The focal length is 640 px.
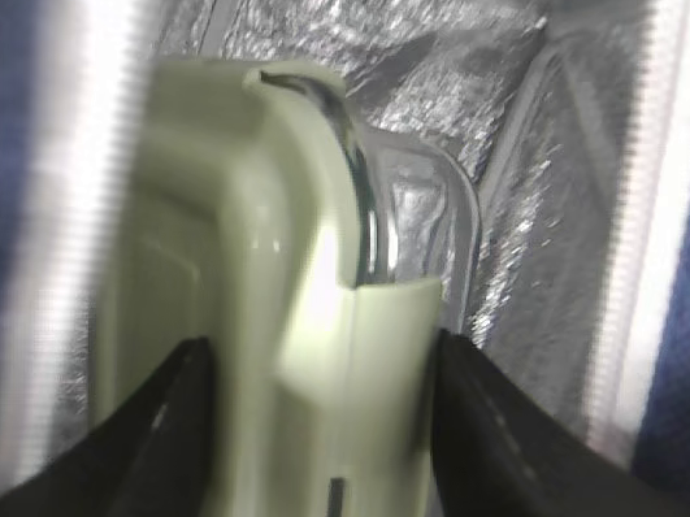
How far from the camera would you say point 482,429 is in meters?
0.090

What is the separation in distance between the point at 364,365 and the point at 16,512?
0.171 feet

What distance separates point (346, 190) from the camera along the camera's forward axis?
0.101 m

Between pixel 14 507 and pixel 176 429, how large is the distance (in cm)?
2.5

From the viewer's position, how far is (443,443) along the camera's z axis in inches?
4.32

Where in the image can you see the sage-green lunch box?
[287,270]

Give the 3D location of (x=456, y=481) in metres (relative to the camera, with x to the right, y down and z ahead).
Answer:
(0.018, 0.035, 0.103)

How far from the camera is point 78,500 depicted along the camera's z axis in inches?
2.69

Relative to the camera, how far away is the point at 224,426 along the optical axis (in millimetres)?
109

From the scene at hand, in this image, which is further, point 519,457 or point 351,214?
point 351,214

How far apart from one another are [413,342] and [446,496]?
2.7 cm

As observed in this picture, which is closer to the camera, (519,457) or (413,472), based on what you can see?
(519,457)

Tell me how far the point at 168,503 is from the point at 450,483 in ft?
0.152

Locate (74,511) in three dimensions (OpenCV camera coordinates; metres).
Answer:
(-0.028, 0.026, 0.066)

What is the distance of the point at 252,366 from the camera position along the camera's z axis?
0.104 m

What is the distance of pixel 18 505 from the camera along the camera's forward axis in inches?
2.65

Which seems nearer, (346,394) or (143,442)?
(143,442)

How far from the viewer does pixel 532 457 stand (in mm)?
79
